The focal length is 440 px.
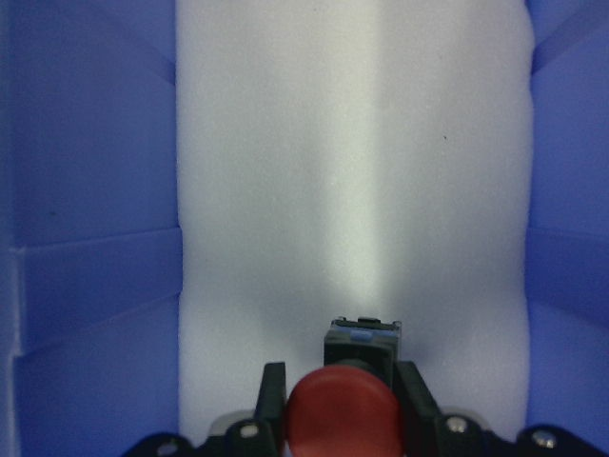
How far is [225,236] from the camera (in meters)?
0.22

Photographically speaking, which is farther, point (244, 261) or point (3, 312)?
point (244, 261)

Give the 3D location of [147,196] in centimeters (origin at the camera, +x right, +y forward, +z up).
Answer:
(-7.0, 19.3, 1.4)

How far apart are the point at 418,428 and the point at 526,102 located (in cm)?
15.7

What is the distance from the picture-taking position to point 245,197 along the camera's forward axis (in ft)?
0.73

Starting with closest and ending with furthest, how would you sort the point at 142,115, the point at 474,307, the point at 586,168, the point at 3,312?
the point at 3,312 → the point at 586,168 → the point at 142,115 → the point at 474,307

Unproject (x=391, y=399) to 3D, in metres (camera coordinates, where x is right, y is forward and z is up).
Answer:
(0.027, 0.139, -0.054)

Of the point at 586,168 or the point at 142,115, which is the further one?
the point at 142,115

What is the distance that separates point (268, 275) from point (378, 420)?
0.10m

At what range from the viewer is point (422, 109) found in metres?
0.21

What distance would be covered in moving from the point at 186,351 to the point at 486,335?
14.9cm

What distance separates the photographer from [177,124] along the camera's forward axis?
22.3 centimetres

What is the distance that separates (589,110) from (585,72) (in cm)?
1.5

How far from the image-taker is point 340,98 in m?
0.21

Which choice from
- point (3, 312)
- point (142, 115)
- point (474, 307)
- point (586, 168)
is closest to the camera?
point (3, 312)

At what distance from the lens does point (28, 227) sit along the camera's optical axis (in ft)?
0.41

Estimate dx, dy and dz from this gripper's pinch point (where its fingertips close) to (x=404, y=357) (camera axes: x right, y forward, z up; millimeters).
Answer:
(37, 57, -6)

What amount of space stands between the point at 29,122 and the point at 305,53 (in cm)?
13.2

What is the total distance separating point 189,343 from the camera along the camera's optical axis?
227mm

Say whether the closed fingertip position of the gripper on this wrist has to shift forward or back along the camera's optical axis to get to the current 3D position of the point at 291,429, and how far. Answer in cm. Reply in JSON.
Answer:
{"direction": "back", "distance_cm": 2.2}

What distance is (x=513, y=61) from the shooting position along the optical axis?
207mm

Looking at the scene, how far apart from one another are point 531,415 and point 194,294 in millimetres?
173

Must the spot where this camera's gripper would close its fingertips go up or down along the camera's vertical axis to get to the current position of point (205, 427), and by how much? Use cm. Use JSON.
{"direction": "down", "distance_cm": 4.5}

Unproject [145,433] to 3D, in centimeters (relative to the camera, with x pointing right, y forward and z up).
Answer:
(-7.0, 19.2, -8.9)

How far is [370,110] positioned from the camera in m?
0.21

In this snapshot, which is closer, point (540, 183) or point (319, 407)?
point (319, 407)

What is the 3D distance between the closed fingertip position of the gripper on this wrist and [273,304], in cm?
7.2
